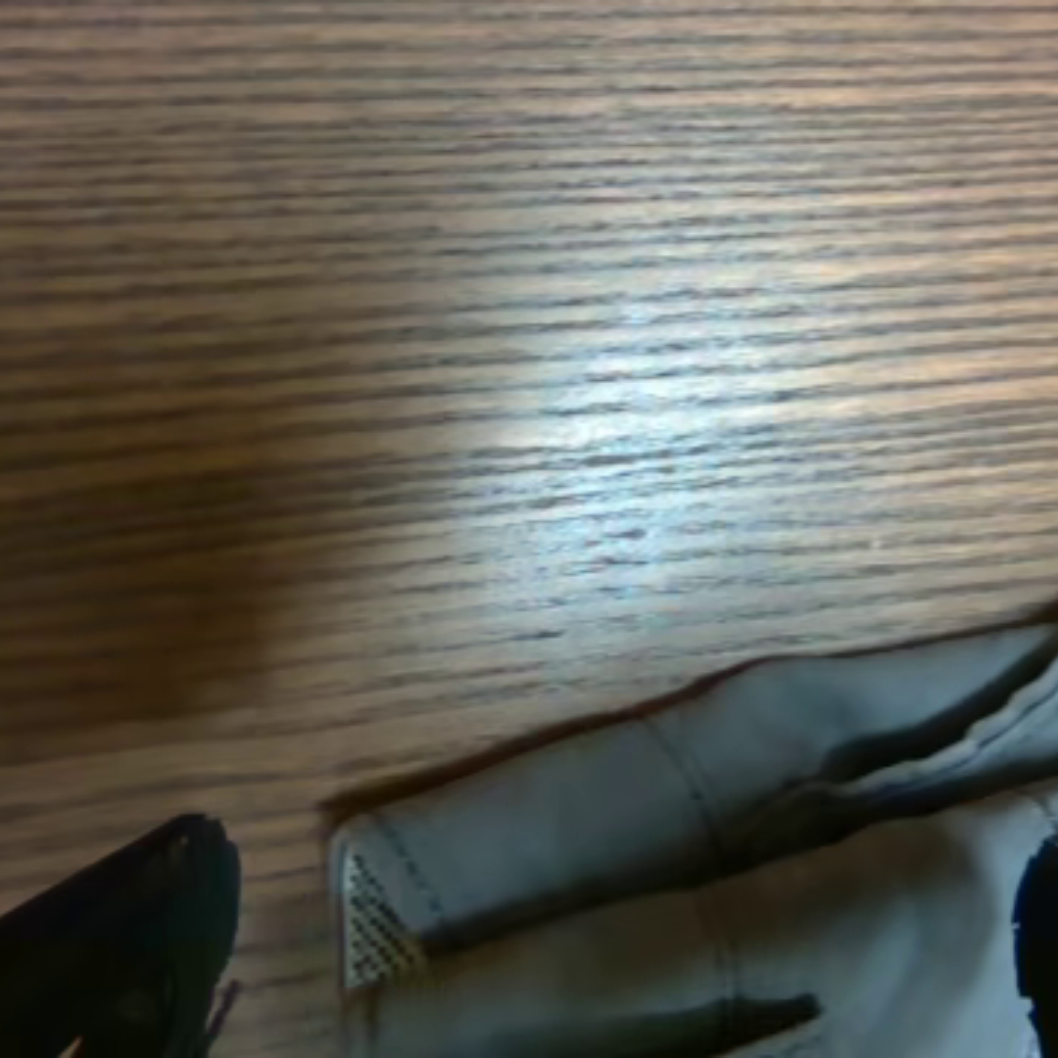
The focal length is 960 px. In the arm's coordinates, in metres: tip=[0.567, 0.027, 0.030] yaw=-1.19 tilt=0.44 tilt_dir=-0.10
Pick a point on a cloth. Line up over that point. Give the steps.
Cloth: pixel (712, 883)
Spot straight below the gripper: (577, 770)
Gap right in the picture ~ 0.017 m
Gap up in the picture ~ -0.014 m
Picture right, in the arm's axes = (cos(yaw), sin(yaw)) = (cos(-1.19), sin(-1.19)) = (0.372, -0.928)
Picture up, in the arm's axes = (-sin(yaw), cos(yaw)) = (0.928, 0.372)
Move = gap right * picture right + gap up * picture up = 0.017 * (0.372, -0.928) + (-0.014) * (0.928, 0.372) = (-0.007, -0.021) m
Target = tip + move = (0.567, 0.027) + (-0.007, -0.021) = (0.560, 0.006) m
Distance to move = sqrt((-0.007)**2 + (-0.021)**2) = 0.022 m
Lined up before moving (within 0.02 m)? 0.022 >= 0.02, so no
